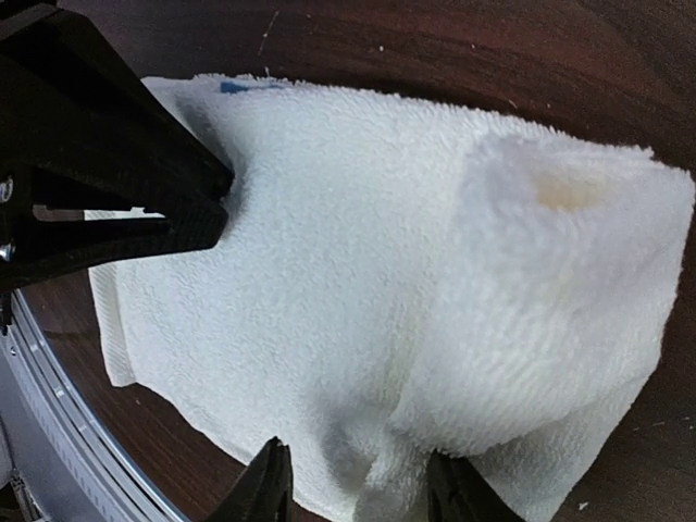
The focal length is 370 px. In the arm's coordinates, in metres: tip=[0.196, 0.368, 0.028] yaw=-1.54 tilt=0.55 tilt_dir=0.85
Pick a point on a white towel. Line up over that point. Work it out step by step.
White towel: at (446, 277)
Where the gripper would land: (366, 447)
Error right in the image ≈ 0.023 m
Error up in the image ≈ 0.051 m
Image right, in the arm's axes = (cos(yaw), sin(yaw)) = (cos(-1.54), sin(-1.54)) = (0.031, -1.000)
Image up, in the arm's axes = (-sin(yaw), cos(yaw)) = (1.000, 0.031)
Move = error right × image right + error up × image up = 0.023 × (0.031, -1.000) + 0.051 × (1.000, 0.031) = (0.052, -0.021) m
New position = tip + move = (0.196, 0.368) + (0.052, -0.021) = (0.248, 0.347) m
Distance to move = √(0.052² + (-0.021)²) = 0.056 m
Lined up to begin with (within 0.02 m)? 0.056 ≥ 0.02, so no
